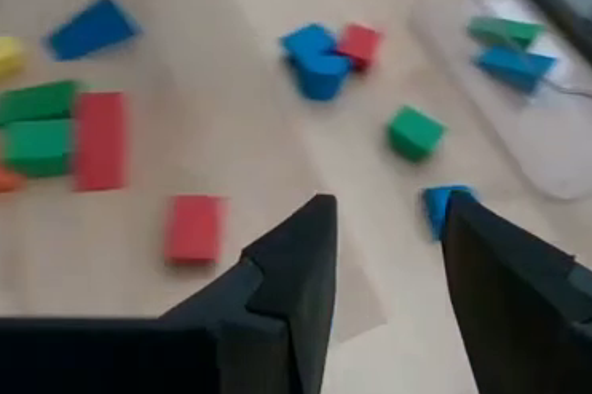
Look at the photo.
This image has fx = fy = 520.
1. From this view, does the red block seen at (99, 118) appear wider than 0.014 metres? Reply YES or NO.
YES
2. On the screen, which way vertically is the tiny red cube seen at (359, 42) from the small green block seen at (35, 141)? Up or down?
up
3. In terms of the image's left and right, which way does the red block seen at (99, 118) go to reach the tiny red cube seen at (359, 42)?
right
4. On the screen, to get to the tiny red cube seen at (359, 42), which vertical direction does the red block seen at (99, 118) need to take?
up
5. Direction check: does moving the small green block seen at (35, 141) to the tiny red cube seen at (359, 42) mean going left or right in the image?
right
